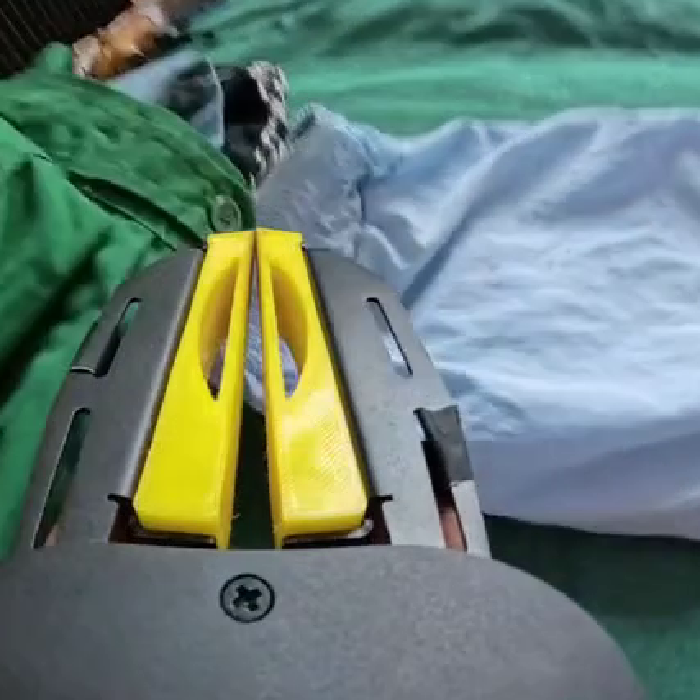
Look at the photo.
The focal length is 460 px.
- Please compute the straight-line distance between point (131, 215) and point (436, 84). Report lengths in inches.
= 17.5
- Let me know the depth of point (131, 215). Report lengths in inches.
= 8.9
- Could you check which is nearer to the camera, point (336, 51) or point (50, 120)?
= point (50, 120)
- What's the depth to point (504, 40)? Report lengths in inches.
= 20.7
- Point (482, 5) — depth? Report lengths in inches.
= 20.9
